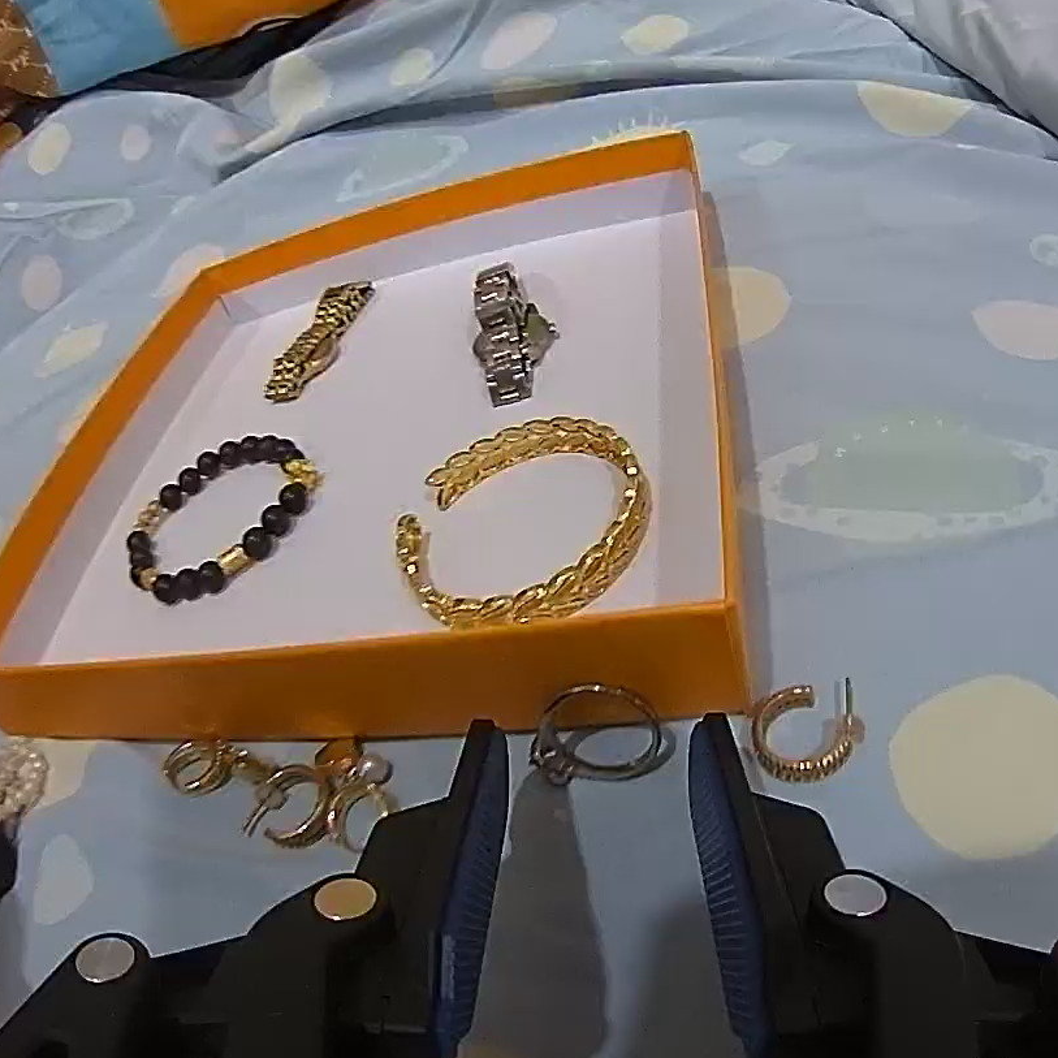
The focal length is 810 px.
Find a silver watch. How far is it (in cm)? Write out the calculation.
Pixel: (513, 339)
Endpoints: (473, 346), (546, 320)
Apparent span = sqrt((546 - 473)^2 + (346 - 320)^2) = 77 px
Actual span: about 2.3 cm
Distance = focal length * actual span / apparent span = 810 * 2.3 / 77 = 24.2 cm
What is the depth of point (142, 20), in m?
0.413
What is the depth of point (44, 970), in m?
0.132
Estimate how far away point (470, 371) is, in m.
0.234
